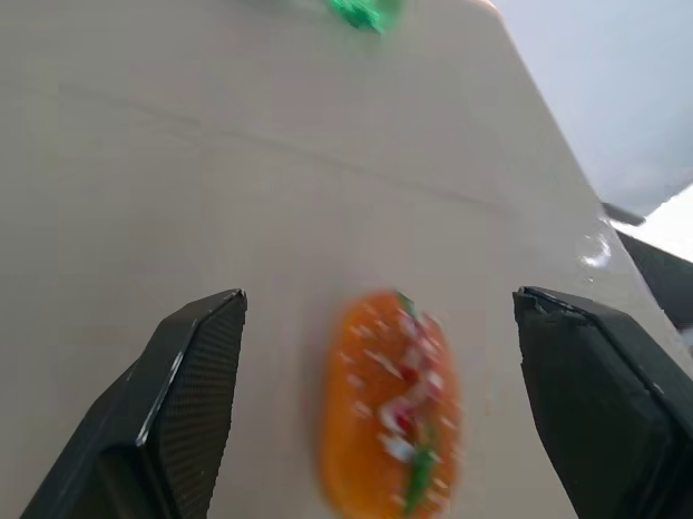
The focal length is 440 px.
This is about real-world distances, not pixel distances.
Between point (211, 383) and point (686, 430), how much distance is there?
0.228ft

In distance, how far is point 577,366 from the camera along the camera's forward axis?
2.90 inches

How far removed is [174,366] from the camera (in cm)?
6.5

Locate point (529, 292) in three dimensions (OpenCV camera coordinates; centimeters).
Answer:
(3.9, 0.7, 9.4)

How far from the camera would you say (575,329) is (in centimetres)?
7.4

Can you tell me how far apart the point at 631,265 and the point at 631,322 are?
13.48 inches

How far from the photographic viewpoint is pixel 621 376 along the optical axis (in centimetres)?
6.4

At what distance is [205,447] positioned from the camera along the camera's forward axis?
0.072 metres

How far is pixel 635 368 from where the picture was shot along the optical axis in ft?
0.209

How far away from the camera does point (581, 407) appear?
73 mm

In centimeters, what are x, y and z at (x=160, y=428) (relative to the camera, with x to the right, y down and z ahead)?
(-2.5, 2.3, 5.9)

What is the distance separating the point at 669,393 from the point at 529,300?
0.035 m

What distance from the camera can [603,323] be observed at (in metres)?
0.071

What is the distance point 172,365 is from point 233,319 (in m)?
0.027

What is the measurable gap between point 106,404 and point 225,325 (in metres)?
0.028

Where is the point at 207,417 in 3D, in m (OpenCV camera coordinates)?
(-0.023, 0.027, 0.073)

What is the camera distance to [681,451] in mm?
57
